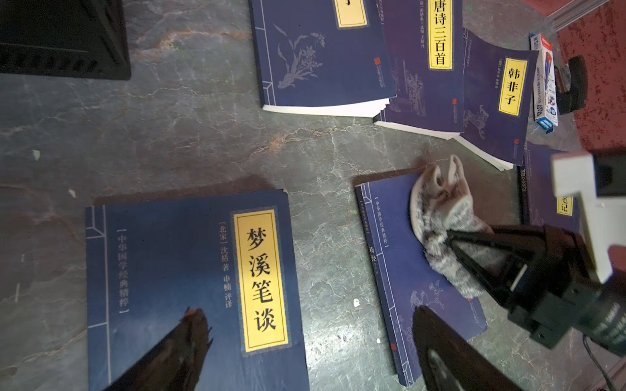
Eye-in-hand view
how far away is the book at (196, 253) from the gripper's fingertips in x, y and z? use cm and camera axes x right, y forward, z up, measuring from the fingertips. (-8.0, 6.0, 1.1)
